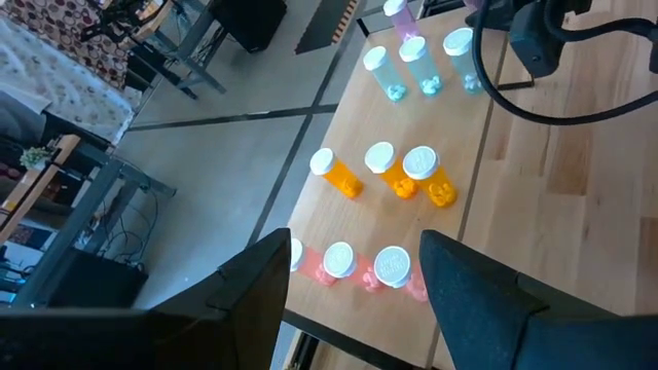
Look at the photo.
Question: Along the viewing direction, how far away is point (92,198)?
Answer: 247.3 centimetres

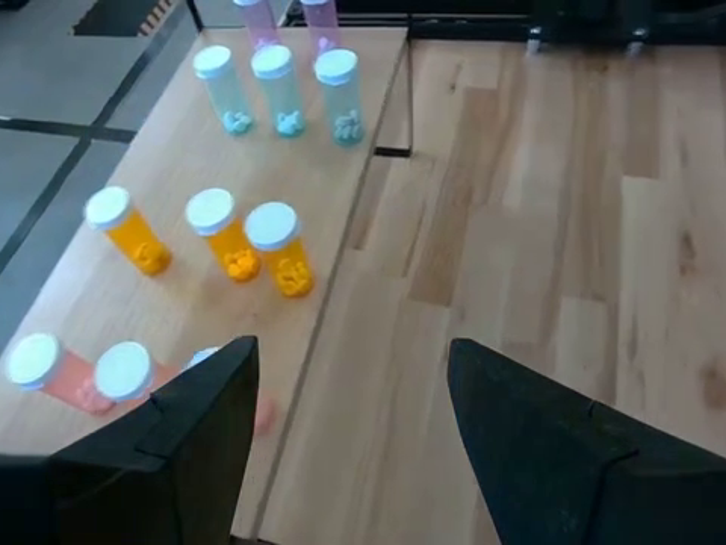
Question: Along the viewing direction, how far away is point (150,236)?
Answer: 29.7 centimetres

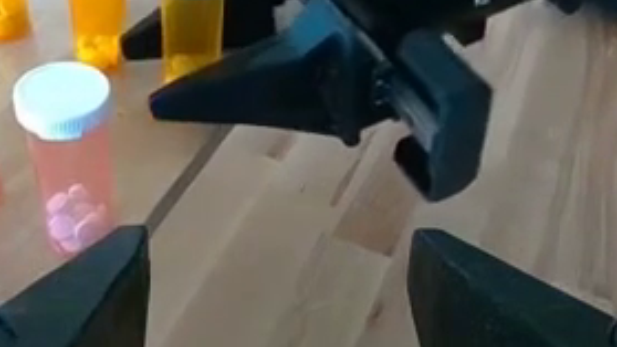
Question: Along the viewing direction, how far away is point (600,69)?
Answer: 60.2 centimetres

